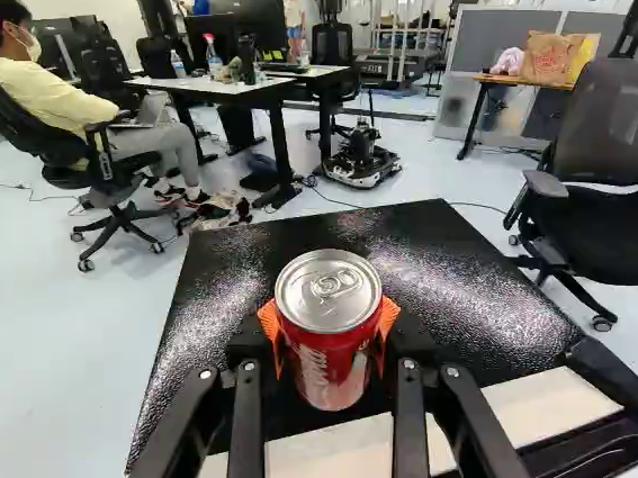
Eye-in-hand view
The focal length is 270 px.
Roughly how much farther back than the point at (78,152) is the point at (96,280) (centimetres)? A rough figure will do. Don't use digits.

twenty-two centimetres

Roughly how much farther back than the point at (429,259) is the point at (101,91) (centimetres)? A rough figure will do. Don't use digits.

one hundred ninety-eight centimetres

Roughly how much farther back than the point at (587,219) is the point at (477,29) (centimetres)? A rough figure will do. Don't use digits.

one hundred fifty centimetres

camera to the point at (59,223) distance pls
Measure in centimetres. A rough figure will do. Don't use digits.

two hundred six centimetres

